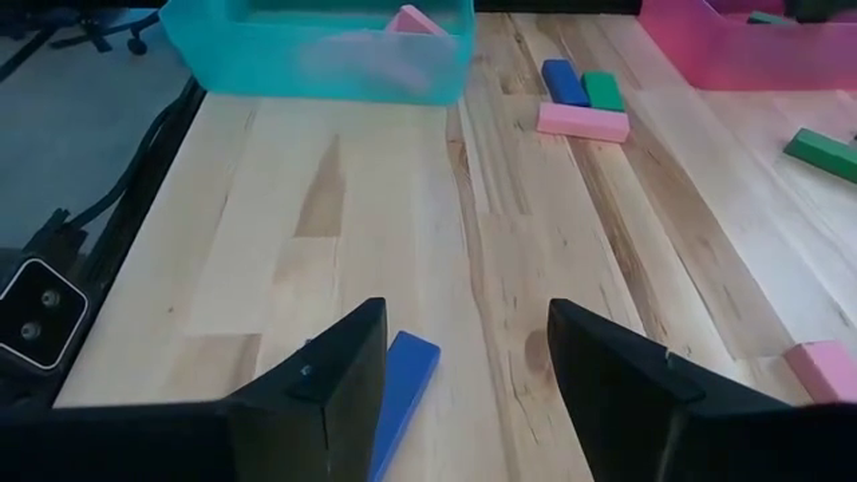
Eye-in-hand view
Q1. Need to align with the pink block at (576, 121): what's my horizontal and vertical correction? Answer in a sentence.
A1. Move the gripper 10.4 centimeters to the right and 2.2 centimeters up.

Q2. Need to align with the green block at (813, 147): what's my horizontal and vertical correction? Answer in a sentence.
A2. Move the gripper 29.6 centimeters to the right and 0.3 centimeters up.

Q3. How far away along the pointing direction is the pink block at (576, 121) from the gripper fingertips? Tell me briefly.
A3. Close to 27.9 centimeters.

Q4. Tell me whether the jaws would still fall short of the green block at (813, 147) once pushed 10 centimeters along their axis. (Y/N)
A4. Y

